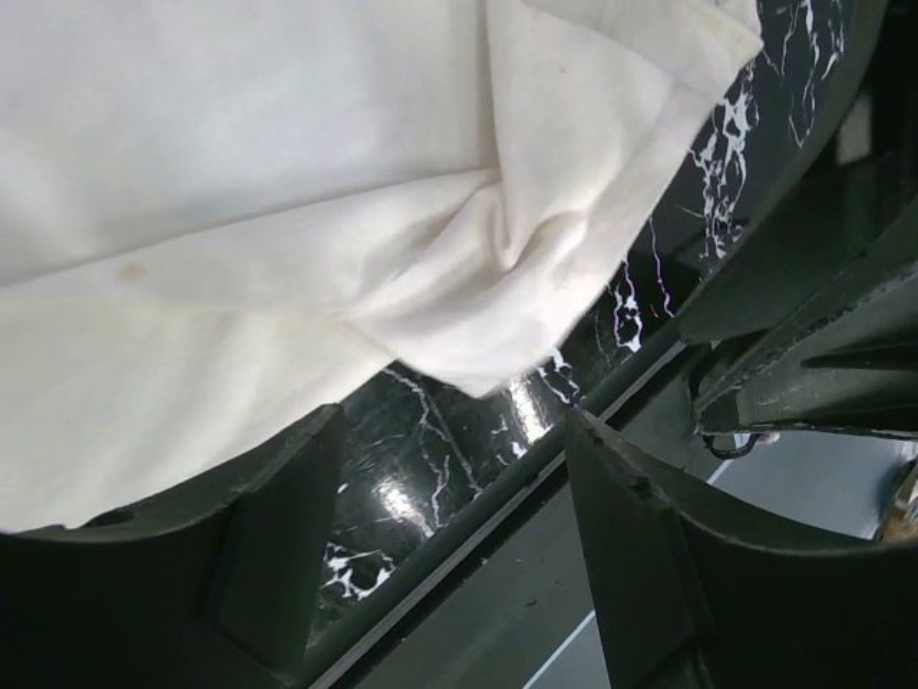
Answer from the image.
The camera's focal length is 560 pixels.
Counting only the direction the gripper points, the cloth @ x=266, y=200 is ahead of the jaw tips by 93 mm.
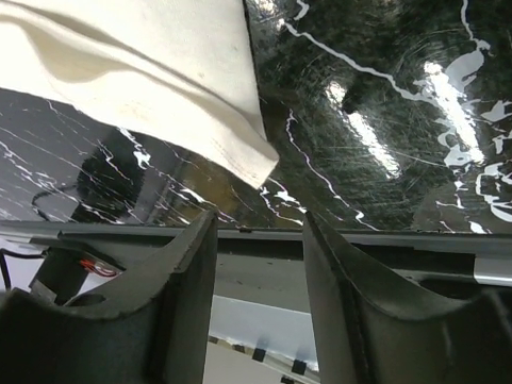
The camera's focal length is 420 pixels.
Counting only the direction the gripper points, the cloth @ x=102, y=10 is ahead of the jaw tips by 36 mm.
